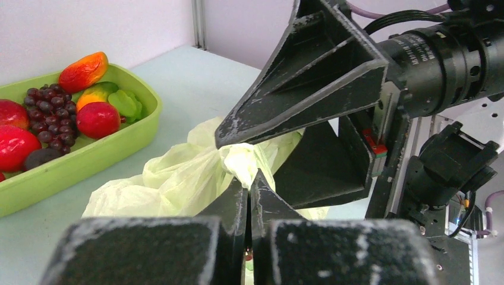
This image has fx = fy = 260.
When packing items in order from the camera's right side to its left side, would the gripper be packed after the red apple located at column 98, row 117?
no
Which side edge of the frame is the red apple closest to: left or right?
left
